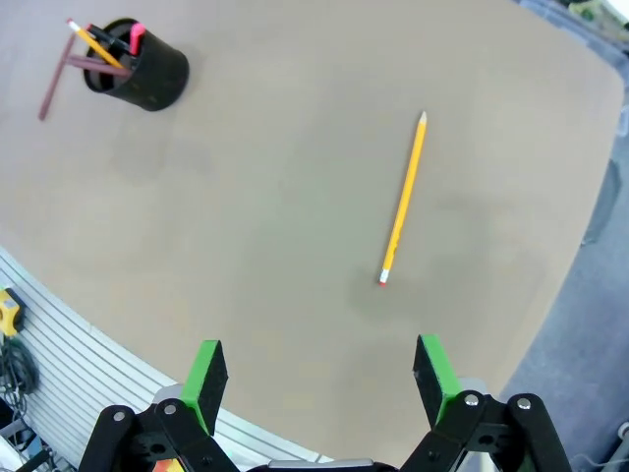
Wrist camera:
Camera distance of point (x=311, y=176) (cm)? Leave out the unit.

36.1

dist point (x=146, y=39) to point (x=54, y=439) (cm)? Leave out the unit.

97.9

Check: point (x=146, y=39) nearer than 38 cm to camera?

Yes

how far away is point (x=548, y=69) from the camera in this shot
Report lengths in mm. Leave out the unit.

305

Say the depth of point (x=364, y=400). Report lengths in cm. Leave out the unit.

38.1

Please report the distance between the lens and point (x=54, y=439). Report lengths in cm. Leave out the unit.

67.0

